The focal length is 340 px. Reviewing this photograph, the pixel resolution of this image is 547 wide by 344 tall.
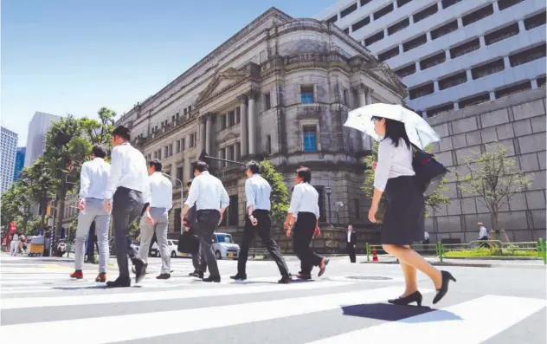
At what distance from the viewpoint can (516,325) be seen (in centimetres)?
223

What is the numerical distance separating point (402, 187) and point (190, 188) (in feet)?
12.6

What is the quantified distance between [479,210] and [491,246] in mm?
12687

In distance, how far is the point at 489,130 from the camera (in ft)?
80.7

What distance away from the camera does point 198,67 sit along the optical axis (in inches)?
1751

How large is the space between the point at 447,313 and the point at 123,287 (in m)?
3.50

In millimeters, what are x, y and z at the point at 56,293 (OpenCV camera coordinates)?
(-2165, 1210, 3408)

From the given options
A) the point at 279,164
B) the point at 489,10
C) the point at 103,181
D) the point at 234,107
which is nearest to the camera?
the point at 103,181

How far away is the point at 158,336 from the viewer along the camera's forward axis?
1.83 m

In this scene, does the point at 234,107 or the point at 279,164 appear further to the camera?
the point at 234,107

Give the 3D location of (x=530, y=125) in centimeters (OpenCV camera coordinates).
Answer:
(1748, -317, 2317)

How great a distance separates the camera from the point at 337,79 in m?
30.0

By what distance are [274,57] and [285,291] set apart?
28844 mm

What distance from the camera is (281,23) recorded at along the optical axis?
3344cm

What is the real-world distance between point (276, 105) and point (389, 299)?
2800 centimetres

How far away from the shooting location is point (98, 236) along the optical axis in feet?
16.9

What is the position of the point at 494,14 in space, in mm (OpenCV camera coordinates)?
(28126, -20035, 43406)

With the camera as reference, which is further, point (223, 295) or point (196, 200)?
point (196, 200)

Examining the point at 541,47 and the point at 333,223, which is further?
the point at 541,47

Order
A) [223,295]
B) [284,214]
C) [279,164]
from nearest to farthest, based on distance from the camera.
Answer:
[223,295], [284,214], [279,164]

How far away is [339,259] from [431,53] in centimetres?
3980

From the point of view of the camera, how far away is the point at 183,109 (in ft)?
151

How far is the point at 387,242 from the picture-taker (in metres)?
3.00
